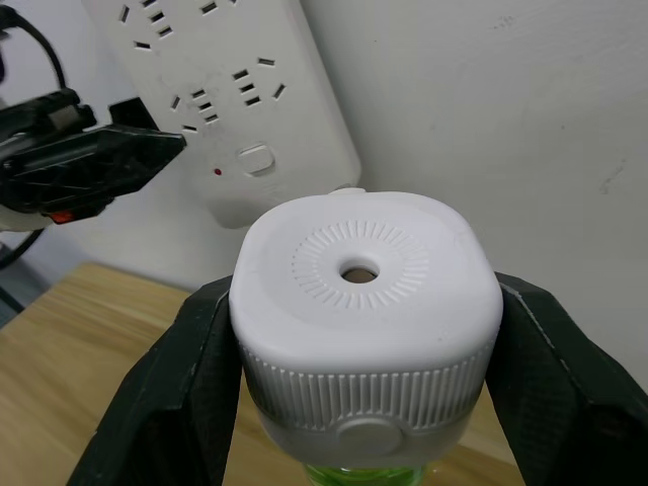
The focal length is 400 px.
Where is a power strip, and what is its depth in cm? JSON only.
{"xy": [228, 73], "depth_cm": 17.7}
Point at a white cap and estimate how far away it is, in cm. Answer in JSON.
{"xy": [366, 374], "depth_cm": 6.6}
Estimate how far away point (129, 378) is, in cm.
6.2
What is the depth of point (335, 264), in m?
0.087
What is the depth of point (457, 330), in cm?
6.9
